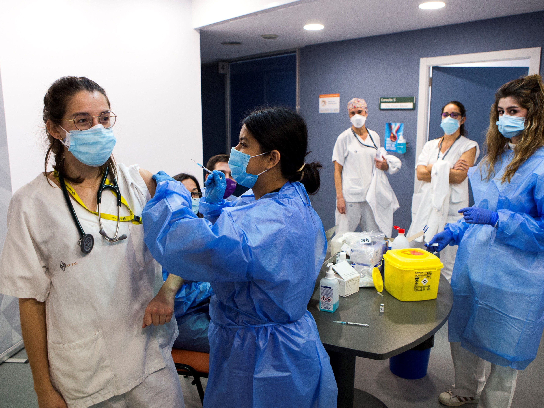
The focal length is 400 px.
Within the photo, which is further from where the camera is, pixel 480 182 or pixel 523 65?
pixel 523 65

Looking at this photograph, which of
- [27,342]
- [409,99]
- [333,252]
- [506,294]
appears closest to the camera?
[27,342]

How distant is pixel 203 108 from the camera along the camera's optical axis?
623 cm

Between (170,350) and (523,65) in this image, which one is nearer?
(170,350)

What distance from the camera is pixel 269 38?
460 centimetres

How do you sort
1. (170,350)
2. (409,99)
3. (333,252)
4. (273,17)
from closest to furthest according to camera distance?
(170,350), (333,252), (273,17), (409,99)

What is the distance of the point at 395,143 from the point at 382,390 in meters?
2.87

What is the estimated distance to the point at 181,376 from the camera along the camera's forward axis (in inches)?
101

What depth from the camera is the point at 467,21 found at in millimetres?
3832

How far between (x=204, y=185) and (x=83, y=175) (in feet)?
1.17

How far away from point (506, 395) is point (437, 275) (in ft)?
2.19

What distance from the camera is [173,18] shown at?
3.72m

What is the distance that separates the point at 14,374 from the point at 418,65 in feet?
14.4

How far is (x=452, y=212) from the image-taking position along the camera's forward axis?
3305mm

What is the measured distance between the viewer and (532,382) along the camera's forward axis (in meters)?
2.39

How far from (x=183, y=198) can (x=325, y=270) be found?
3.02 feet

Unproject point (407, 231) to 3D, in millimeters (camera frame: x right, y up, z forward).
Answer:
(1537, -313, 4551)

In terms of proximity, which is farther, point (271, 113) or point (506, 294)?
point (506, 294)

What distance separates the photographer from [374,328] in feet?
4.88

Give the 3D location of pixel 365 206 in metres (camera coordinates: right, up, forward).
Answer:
(0.94, -0.03, 4.04)

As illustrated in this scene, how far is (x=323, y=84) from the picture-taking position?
4997 millimetres

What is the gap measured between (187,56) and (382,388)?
3.27 m

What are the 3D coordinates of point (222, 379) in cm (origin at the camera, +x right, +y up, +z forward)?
(-15, -54, 123)
